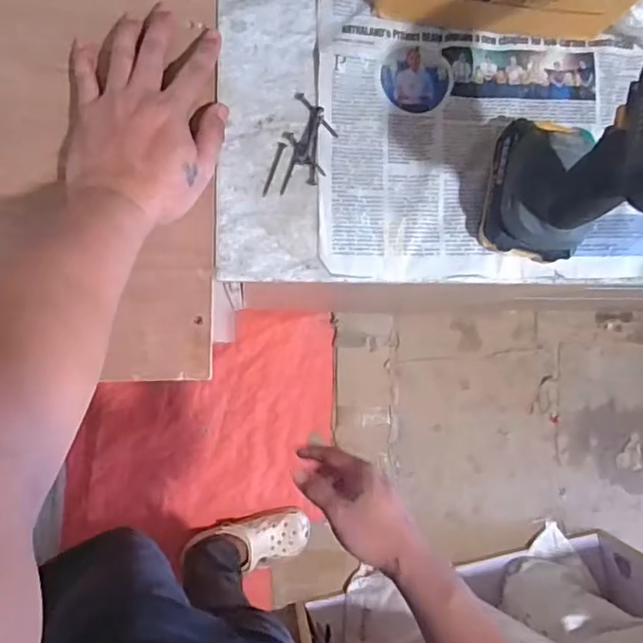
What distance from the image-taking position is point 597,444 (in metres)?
1.464

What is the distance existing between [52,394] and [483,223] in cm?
37.4

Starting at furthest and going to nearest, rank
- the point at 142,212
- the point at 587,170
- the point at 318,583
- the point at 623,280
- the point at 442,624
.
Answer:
the point at 318,583 > the point at 623,280 > the point at 442,624 > the point at 142,212 > the point at 587,170

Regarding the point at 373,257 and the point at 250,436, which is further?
the point at 250,436

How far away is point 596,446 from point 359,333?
67.9 centimetres

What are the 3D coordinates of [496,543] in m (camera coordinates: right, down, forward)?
(0.422, 0.534, 1.390)

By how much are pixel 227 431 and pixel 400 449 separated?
0.423 metres

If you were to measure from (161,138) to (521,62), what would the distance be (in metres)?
0.331

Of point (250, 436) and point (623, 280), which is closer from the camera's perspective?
point (623, 280)

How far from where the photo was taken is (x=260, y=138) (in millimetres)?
484

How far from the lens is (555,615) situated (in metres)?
1.194

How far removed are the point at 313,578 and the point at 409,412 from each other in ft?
1.483

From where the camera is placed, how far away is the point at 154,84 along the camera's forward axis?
0.441 m

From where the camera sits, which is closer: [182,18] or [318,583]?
[182,18]

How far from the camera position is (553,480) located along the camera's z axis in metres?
1.433

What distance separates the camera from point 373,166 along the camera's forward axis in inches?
19.48

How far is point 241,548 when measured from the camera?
4.252ft

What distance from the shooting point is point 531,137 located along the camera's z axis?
45.4cm

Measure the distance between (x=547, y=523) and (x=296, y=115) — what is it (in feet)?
4.228

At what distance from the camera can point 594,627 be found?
120.3cm

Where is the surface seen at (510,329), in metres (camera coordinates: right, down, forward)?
(0.473, 0.019, 1.419)

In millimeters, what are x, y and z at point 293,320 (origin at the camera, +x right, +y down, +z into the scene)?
(-68, -5, 1388)

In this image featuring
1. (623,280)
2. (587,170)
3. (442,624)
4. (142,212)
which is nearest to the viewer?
(587,170)
